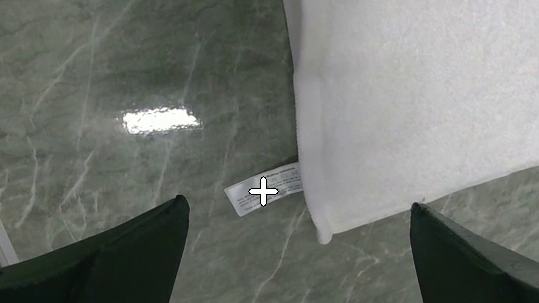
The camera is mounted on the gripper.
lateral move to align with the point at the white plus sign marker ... 3.1cm to the left
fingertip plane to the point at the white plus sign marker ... 8.2cm
